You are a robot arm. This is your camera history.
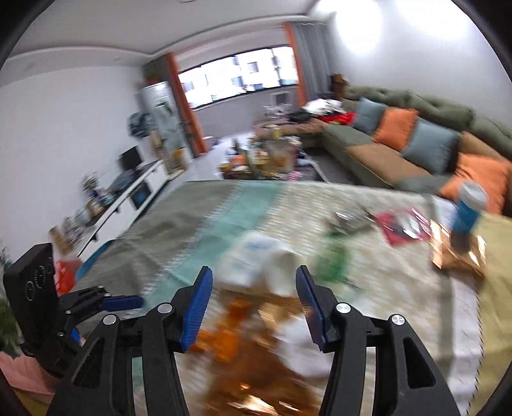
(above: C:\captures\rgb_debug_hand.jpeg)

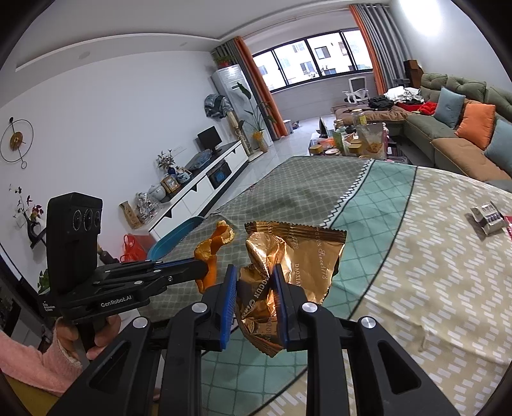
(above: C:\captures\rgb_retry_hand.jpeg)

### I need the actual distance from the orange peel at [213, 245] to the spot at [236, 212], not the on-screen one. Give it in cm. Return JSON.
{"result_cm": 16.2}

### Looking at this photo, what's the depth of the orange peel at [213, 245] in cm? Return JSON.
{"result_cm": 18.3}

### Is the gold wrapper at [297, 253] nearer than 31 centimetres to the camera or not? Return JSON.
{"result": true}

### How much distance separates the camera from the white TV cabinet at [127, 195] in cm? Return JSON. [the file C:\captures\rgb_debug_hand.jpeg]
{"result_cm": 188.9}

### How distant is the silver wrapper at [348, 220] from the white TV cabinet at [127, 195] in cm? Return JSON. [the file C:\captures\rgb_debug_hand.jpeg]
{"result_cm": 226.6}

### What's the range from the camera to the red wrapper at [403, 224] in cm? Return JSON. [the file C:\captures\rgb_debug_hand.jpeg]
{"result_cm": 21.9}

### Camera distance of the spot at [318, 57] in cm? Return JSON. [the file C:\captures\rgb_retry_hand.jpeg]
{"result_cm": 298.5}

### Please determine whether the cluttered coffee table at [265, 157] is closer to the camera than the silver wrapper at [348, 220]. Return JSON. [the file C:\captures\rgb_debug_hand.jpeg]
{"result": false}

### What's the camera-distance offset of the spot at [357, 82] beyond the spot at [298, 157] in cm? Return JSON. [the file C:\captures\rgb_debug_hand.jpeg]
{"result_cm": 81.2}

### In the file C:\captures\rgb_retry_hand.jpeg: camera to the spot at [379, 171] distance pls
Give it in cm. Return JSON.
{"result_cm": 26.8}

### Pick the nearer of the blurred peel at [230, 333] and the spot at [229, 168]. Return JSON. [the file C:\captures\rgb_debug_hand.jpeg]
{"result": "blurred peel at [230, 333]"}

